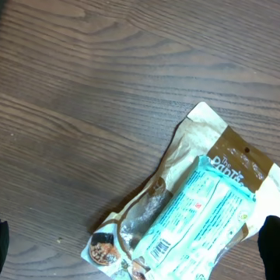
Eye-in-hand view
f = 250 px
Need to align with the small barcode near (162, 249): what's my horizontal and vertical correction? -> 39 mm to the right; 138 mm down
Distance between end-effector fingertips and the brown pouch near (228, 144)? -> 227 mm
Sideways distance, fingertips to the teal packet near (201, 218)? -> 78 mm to the right
